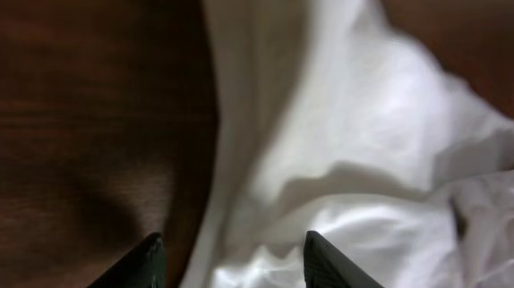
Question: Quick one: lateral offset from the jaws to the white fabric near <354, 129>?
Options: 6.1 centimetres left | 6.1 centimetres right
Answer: 6.1 centimetres right

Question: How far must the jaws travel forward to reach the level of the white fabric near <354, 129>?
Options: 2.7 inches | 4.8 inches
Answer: 2.7 inches

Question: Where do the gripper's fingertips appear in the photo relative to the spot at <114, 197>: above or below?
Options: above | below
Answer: below

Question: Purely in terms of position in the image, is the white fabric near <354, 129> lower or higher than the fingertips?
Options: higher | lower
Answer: higher

